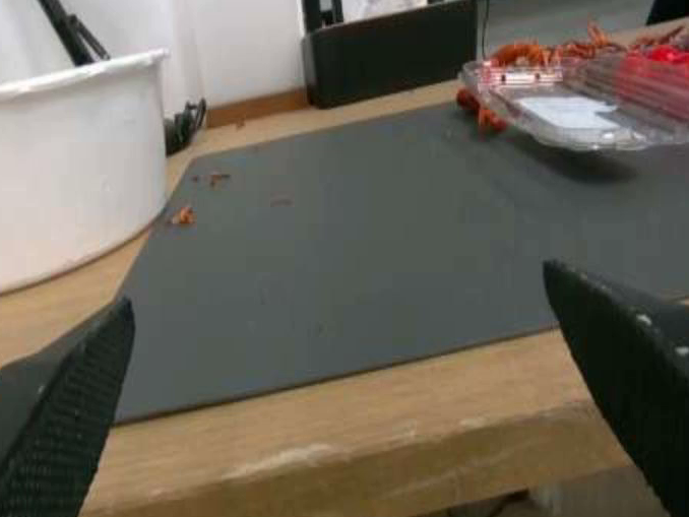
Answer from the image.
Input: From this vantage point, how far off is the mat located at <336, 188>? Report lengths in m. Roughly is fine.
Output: roughly 0.35 metres
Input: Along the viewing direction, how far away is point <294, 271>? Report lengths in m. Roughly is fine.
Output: roughly 0.25 metres
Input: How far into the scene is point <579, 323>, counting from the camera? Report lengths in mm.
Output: roughly 107 millimetres
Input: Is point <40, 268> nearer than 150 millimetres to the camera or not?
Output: no
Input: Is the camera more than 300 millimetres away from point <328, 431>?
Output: no
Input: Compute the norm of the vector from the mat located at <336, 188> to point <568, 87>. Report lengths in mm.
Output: roughly 192 millimetres
